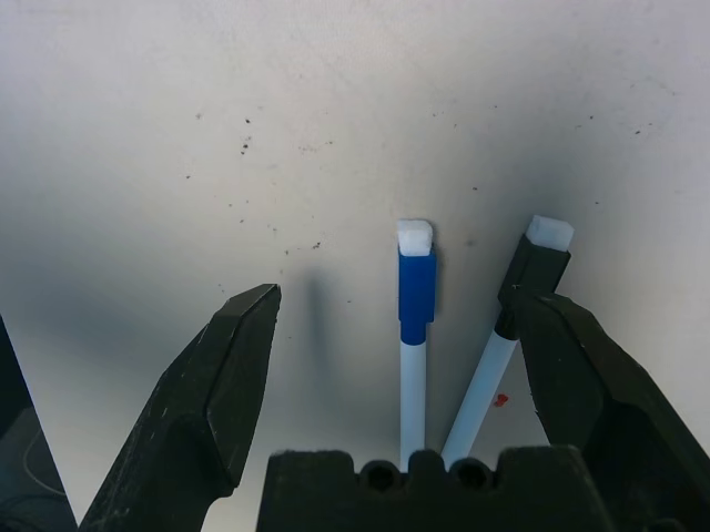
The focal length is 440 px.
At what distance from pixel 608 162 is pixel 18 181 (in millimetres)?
184

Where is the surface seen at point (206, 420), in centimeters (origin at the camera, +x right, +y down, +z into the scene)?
(-2.6, 2.8, 7.6)

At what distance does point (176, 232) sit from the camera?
14.4 cm

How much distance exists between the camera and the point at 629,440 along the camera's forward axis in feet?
0.25

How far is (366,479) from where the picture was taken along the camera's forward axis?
0.06m

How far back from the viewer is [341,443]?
7.04 inches

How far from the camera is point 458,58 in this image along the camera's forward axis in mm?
116

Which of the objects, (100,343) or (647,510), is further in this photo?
(100,343)

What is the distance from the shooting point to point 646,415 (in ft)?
0.24

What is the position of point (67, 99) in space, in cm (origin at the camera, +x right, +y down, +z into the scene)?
(-8.5, -4.9, 12.8)

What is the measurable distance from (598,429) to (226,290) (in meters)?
0.12

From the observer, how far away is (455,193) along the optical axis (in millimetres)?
132

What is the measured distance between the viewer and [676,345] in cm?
14.8

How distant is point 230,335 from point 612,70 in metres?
0.12

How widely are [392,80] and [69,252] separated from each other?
12.4cm

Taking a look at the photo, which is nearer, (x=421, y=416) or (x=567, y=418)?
(x=567, y=418)

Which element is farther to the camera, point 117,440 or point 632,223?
point 117,440
